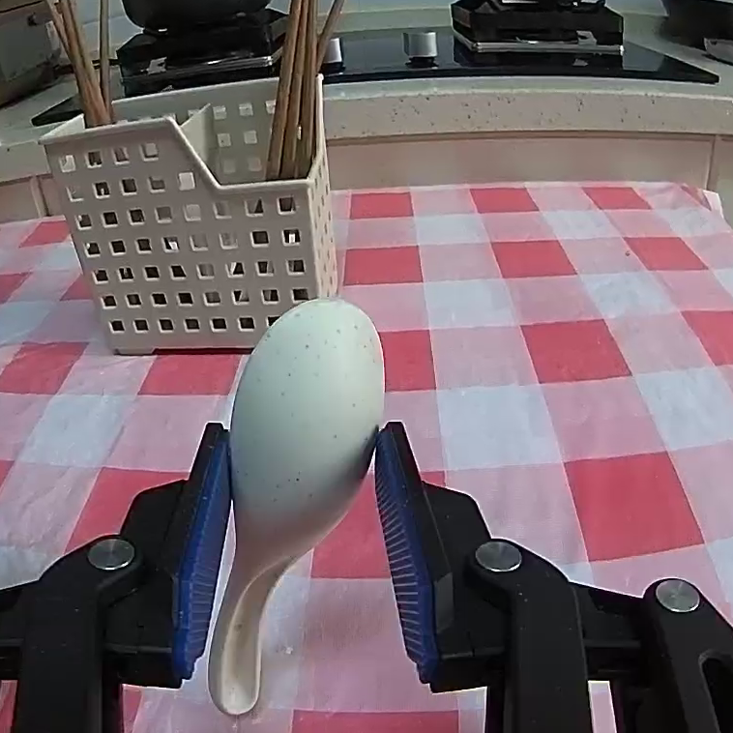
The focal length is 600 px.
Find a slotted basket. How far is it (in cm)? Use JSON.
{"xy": [192, 249], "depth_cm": 32.3}
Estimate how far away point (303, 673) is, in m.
0.18
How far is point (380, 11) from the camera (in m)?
1.01
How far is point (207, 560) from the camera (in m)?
0.09
